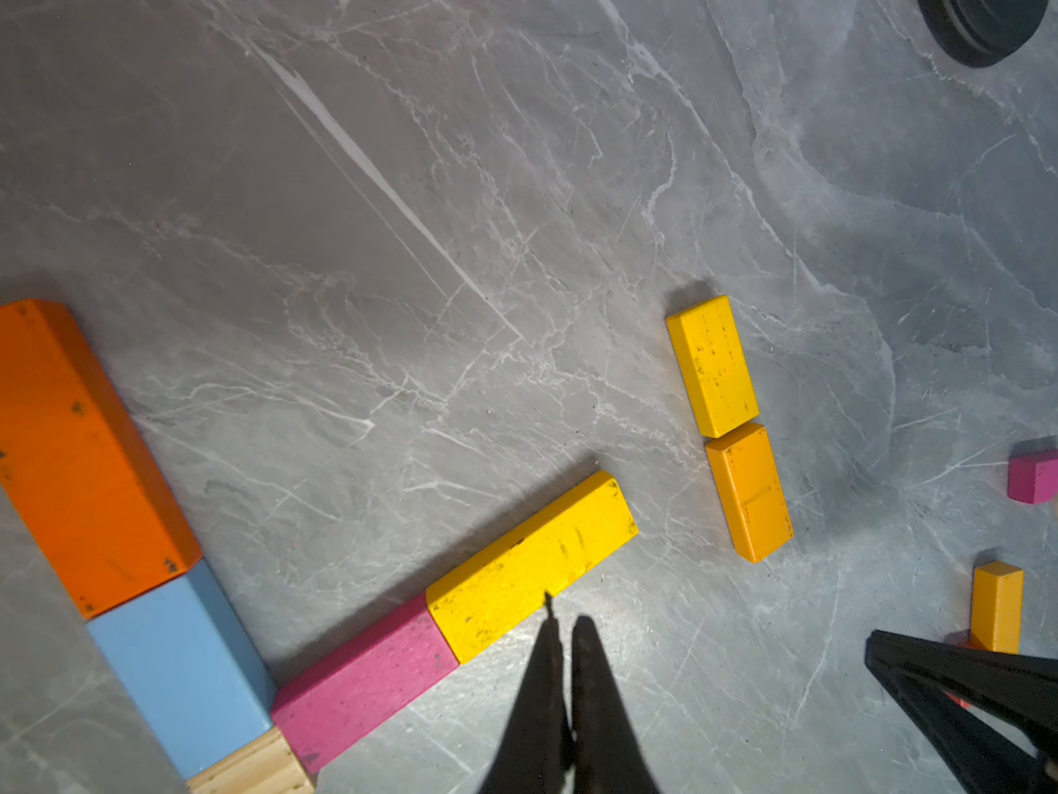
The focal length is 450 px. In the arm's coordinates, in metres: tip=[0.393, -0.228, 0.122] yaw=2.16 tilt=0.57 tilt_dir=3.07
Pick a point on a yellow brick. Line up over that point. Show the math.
Yellow brick: pixel (533, 564)
Going straight down, the gripper lands at: (484, 508)
Error right in the image ≈ 0.019 m
Error up in the image ≈ -0.021 m
Image right, in the arm's axes = (cos(yaw), sin(yaw)) = (cos(2.16), sin(2.16)) = (-0.556, 0.831)
Image up, in the arm's axes = (-sin(yaw), cos(yaw)) = (-0.831, -0.556)
Move = error right * image right + error up * image up = 0.019 * (-0.556, 0.831) + (-0.021) * (-0.831, -0.556) = (0.007, 0.027) m
New position = tip + move = (0.393, -0.228) + (0.007, 0.027) = (0.400, -0.201) m
Distance to move = sqrt(0.007^2 + 0.027^2) = 0.028 m
Lined up before moving (within 0.02 m)? 0.028 >= 0.02, so no
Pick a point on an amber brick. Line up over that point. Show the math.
Amber brick: pixel (751, 491)
Going straight down, the gripper lands at: (484, 508)
Error right in the image ≈ 0.132 m
Error up in the image ≈ -0.002 m
Image right, in the arm's axes = (cos(yaw), sin(yaw)) = (cos(2.16), sin(2.16)) = (-0.556, 0.831)
Image up, in the arm's axes = (-sin(yaw), cos(yaw)) = (-0.831, -0.556)
Move = error right * image right + error up * image up = 0.132 * (-0.556, 0.831) + (-0.002) * (-0.831, -0.556) = (-0.072, 0.111) m
New position = tip + move = (0.393, -0.228) + (-0.072, 0.111) = (0.321, -0.117) m
Distance to move = sqrt((-0.072)^2 + 0.111^2) = 0.132 m
Lined up before moving (within 0.02 m)? 0.132 >= 0.02, so no
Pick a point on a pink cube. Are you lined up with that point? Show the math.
Pink cube: pixel (1042, 474)
Going straight down, the gripper lands at: (484, 508)
Error right in the image ≈ 0.392 m
Error up in the image ≈ -0.014 m, after correcting for the viewing angle (in raw pixels, the point is above the landing spot)
Image right, in the arm's axes = (cos(yaw), sin(yaw)) = (cos(2.16), sin(2.16)) = (-0.556, 0.831)
Image up, in the arm's axes = (-sin(yaw), cos(yaw)) = (-0.831, -0.556)
Move = error right * image right + error up * image up = 0.392 * (-0.556, 0.831) + (-0.014) * (-0.831, -0.556) = (-0.206, 0.334) m
New position = tip + move = (0.393, -0.228) + (-0.206, 0.334) = (0.187, 0.106) m
Distance to move = sqrt((-0.206)^2 + 0.334^2) = 0.392 m
Lined up (within 0.02 m)? 0.392 >= 0.02, so no
